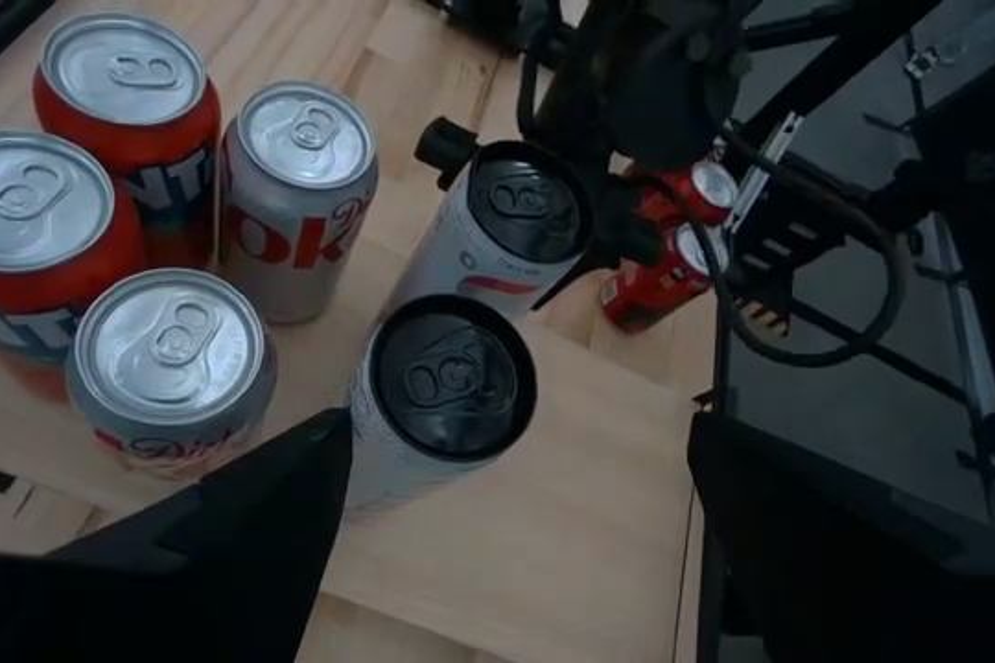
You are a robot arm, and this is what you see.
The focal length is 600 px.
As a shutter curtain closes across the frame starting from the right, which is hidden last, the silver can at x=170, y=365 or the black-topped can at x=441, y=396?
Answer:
The silver can.
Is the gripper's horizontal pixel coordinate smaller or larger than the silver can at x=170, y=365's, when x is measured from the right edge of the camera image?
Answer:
Smaller.
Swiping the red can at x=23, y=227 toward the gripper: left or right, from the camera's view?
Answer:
Right.
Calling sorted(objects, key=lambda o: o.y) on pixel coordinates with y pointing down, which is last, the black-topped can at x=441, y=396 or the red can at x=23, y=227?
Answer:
The black-topped can.
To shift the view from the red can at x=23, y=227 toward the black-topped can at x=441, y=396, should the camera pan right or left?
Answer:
Right.
